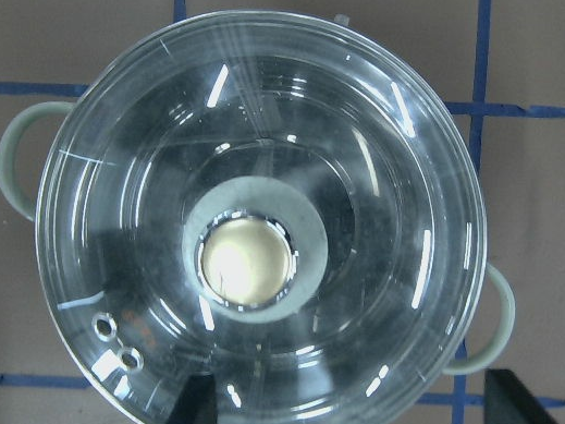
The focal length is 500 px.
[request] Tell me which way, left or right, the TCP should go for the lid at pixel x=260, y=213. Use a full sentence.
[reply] For alignment with the lid at pixel x=260, y=213, the direction of travel is left.
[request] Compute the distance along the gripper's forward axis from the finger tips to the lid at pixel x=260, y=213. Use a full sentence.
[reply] Ignoring sideways offset, the lid at pixel x=260, y=213 is ahead of the fingertips along the gripper's axis by 6.4 centimetres.
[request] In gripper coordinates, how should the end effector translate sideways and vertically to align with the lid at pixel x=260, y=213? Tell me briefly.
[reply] Move 3.4 centimetres to the left and 5.0 centimetres up.
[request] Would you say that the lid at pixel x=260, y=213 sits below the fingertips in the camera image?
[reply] No.
